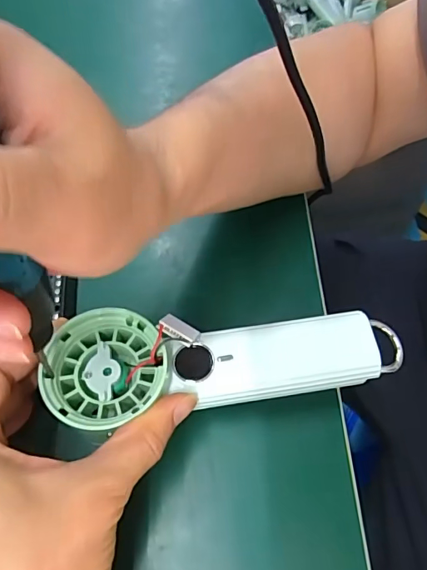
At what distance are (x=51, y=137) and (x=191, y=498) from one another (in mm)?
202

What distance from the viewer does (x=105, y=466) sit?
0.192 m

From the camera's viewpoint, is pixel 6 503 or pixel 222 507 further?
pixel 222 507

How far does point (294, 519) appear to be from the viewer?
24.5 centimetres

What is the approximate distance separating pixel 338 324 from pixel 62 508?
0.163m

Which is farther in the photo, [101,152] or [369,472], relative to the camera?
[369,472]

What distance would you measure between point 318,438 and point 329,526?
0.153 feet

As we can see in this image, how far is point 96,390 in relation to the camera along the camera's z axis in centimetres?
23.3

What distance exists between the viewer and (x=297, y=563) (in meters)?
0.230

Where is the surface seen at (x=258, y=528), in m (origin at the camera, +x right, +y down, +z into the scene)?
(0.024, 0.130, 0.243)

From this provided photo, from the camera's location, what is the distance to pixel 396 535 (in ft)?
1.243

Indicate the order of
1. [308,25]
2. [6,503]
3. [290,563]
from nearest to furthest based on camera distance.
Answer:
[6,503] → [290,563] → [308,25]

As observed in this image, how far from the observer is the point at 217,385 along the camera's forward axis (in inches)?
9.45

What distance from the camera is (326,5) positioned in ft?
4.022

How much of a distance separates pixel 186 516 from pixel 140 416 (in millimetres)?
74

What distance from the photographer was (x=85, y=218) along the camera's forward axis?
128 mm

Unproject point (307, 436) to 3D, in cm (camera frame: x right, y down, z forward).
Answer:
(5.6, 8.9, 27.0)

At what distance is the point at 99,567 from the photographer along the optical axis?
180mm

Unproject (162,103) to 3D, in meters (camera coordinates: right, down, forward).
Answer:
(-0.044, -0.157, 0.407)

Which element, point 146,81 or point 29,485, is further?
point 146,81

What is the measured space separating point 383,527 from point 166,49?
46.9 cm

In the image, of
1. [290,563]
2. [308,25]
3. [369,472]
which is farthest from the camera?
[308,25]

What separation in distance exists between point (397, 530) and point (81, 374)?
0.310m
